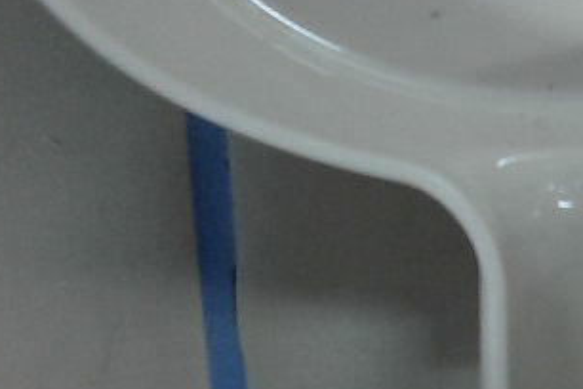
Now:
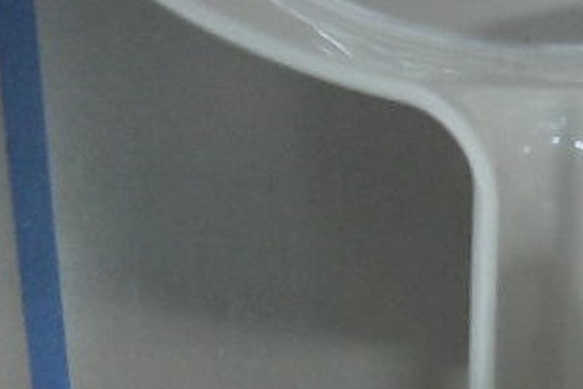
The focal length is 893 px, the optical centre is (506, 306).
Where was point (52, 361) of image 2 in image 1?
out of view
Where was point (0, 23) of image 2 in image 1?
out of view
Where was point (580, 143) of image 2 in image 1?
moved
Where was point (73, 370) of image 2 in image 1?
out of view
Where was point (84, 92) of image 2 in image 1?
out of view
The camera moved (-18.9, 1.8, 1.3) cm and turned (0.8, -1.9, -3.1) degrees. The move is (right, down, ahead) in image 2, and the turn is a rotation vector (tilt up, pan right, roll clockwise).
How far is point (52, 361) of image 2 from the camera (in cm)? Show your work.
Match in image 1: out of view, so can't triangulate
Depth ~ 22.6 cm
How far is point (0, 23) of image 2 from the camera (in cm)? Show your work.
Match in image 1: out of view, so can't triangulate
Depth ~ 20.8 cm
